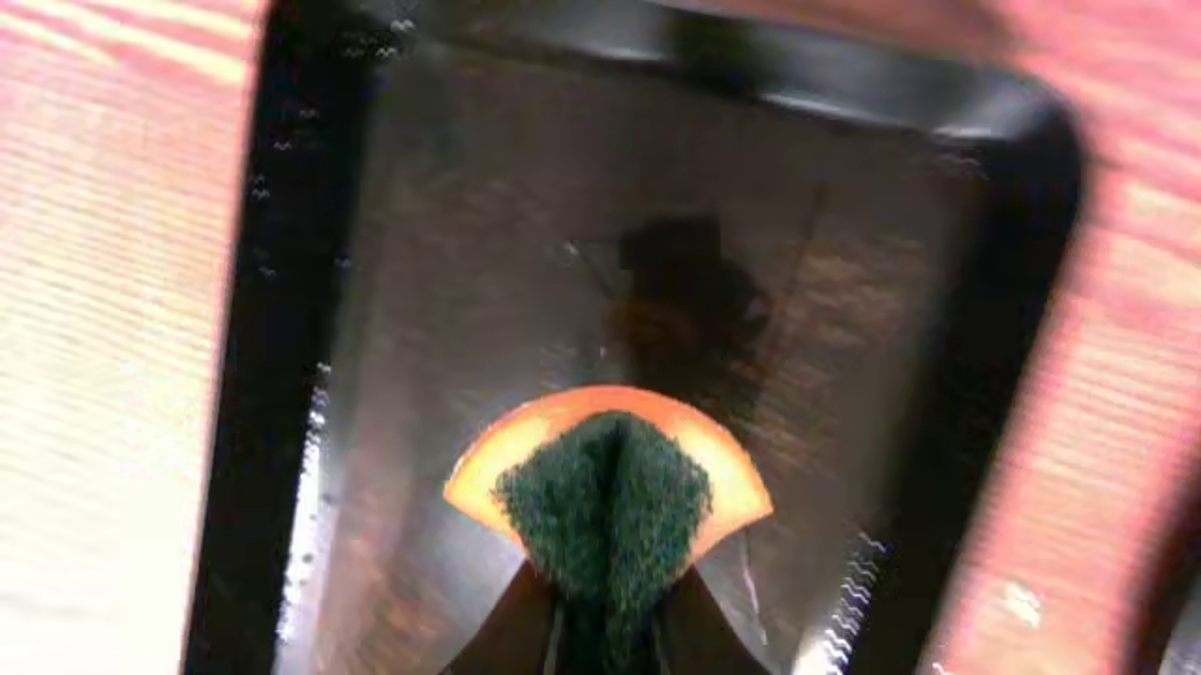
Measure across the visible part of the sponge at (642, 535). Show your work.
Real span ≈ 2.2 cm
Edge pixels: (545, 576), (711, 506)
Span in pixels = √((711 - 545)² + (576 - 506)²) = 180 px
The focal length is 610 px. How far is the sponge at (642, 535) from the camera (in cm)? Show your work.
Distance from the camera = focal length · real span / span in pixels = 610 · 2.2 / 180 = 7.5 cm
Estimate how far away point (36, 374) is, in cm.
19.8
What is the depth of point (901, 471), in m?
0.171
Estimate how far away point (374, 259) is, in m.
0.179
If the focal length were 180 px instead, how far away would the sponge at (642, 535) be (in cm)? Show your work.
Distance from the camera = focal length · real span / span in pixels = 180 · 2.2 / 180 = 2.2 cm
